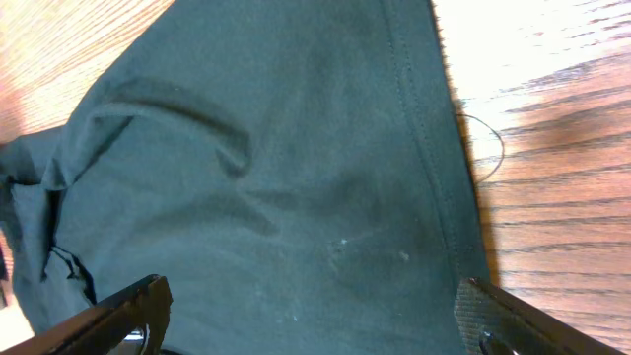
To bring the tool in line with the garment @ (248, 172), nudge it left.
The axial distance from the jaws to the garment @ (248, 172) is 113 mm.
